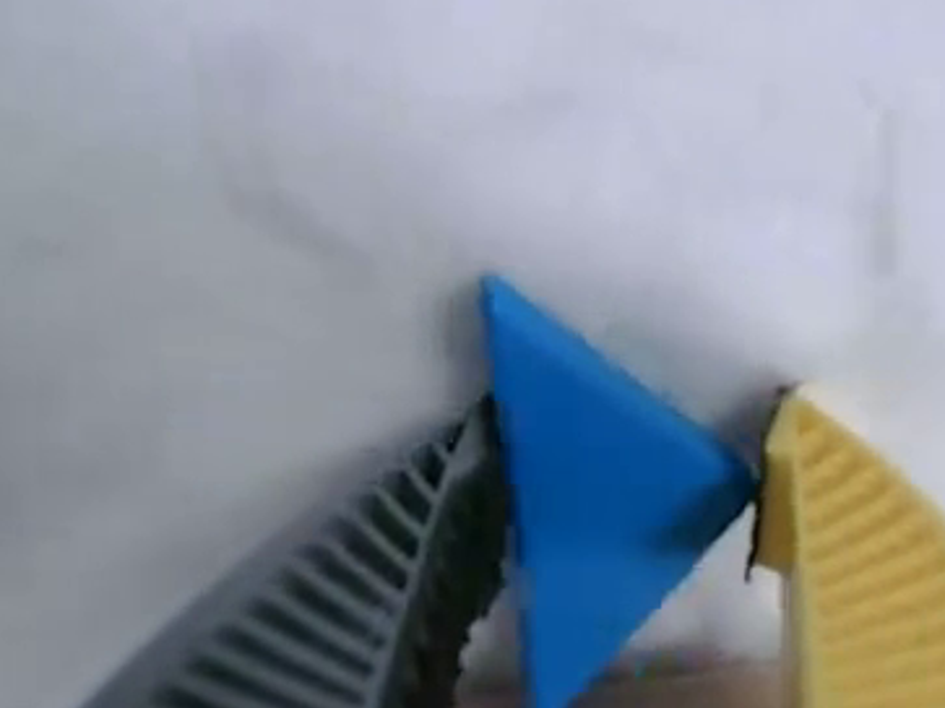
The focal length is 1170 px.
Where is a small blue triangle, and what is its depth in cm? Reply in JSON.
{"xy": [626, 488], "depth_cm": 11.2}
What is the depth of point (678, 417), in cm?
11.3
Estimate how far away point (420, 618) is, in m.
0.10
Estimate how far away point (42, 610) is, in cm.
12.1
